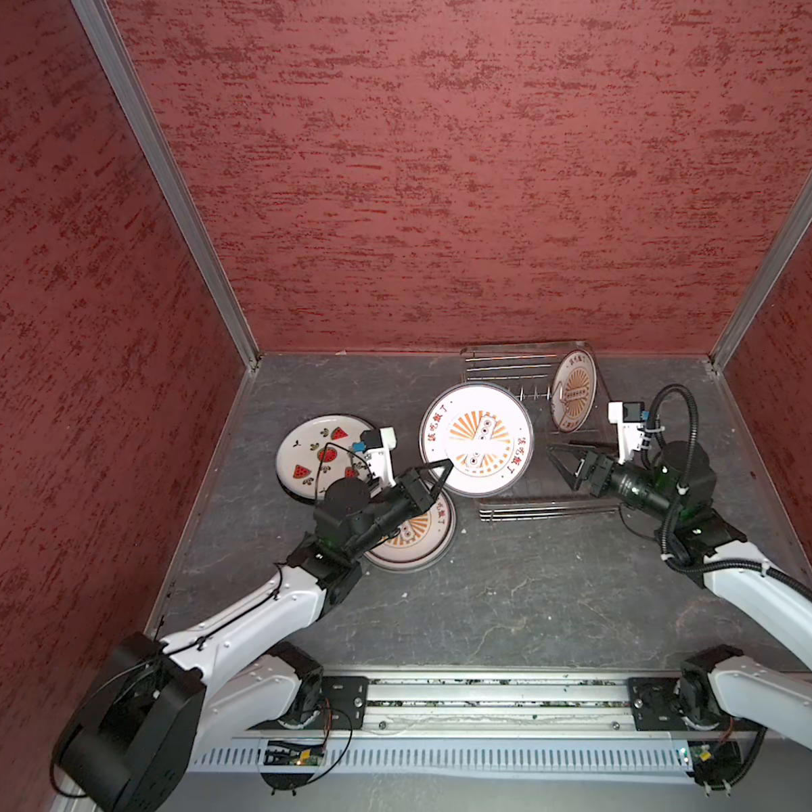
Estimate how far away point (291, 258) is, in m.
1.062
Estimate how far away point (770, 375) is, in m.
1.095
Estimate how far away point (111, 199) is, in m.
0.790
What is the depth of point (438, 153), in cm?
88.3
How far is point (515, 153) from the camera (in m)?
0.881
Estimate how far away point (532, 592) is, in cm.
86.7
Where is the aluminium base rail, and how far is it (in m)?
(397, 706), 0.763 m
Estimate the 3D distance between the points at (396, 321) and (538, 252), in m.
0.377
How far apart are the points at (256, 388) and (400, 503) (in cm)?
65.6
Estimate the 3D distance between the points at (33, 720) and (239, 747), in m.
0.262
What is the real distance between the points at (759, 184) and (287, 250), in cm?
95.7
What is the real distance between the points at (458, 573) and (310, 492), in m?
0.324
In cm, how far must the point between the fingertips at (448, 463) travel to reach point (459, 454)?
2.1
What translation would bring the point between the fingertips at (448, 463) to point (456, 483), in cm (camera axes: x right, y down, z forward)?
1.2, 3.1, -1.1
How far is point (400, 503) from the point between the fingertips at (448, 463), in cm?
11.4
